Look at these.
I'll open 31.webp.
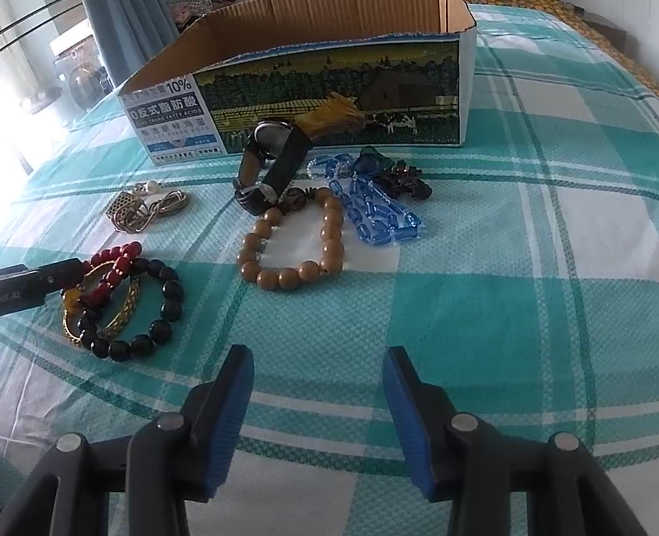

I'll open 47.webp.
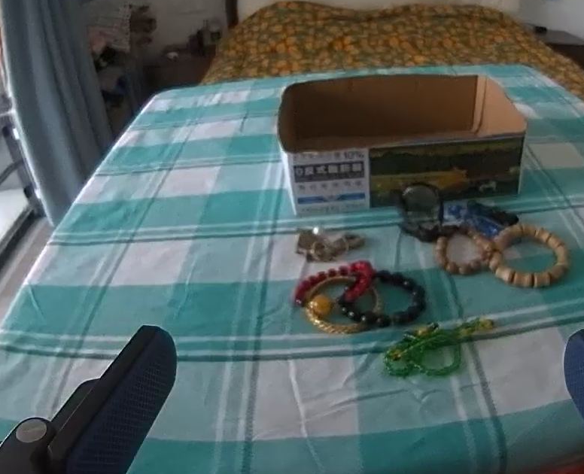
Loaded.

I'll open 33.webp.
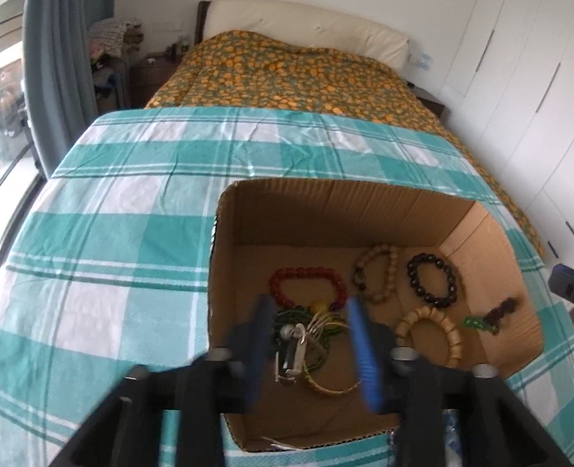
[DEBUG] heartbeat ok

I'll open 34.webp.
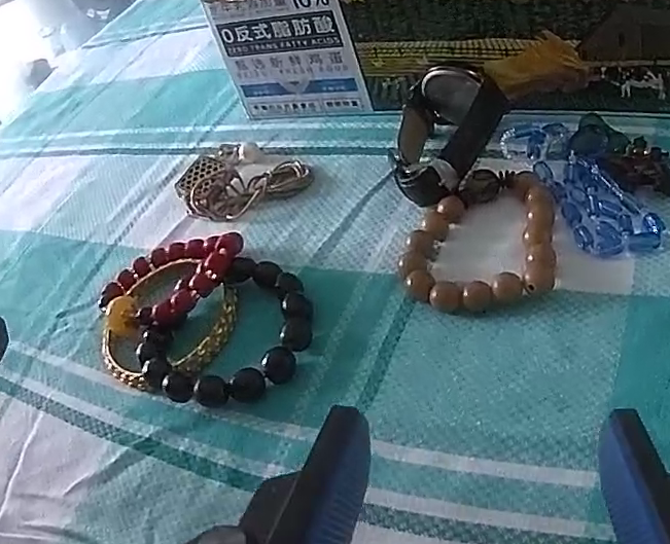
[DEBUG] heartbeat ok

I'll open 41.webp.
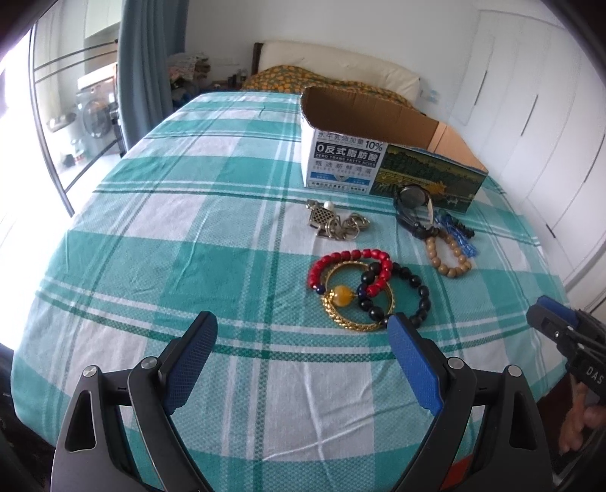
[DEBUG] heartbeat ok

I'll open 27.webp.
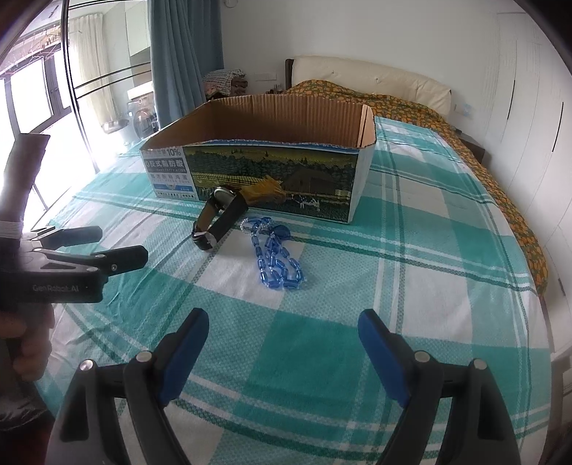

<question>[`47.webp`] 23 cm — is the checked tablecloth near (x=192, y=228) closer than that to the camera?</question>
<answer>No</answer>
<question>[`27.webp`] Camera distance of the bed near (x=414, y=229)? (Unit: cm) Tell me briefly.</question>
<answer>22.6 cm from the camera.</answer>
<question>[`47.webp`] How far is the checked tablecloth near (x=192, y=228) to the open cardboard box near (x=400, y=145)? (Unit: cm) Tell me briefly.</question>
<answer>Estimated: 25.3 cm.</answer>
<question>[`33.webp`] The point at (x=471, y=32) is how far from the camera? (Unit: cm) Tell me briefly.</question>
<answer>That's 161.0 cm.</answer>
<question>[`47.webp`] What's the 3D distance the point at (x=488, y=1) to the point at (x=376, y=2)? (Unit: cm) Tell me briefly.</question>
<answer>67.6 cm</answer>
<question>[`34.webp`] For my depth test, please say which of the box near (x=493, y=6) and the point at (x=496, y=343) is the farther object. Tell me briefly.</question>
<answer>The box near (x=493, y=6), I'd say.</answer>
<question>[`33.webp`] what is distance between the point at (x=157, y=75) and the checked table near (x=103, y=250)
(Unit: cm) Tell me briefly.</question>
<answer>My estimate is 208.1 cm.</answer>
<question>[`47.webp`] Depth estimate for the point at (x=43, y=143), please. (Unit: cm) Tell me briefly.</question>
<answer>The depth is 180.5 cm.</answer>
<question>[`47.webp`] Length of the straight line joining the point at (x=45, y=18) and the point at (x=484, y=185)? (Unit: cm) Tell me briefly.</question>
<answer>~188.4 cm</answer>
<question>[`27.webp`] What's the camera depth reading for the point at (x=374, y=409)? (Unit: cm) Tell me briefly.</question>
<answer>10.3 cm or so.</answer>
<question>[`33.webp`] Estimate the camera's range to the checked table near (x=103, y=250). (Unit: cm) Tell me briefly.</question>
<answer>I'd say 25.7 cm.</answer>
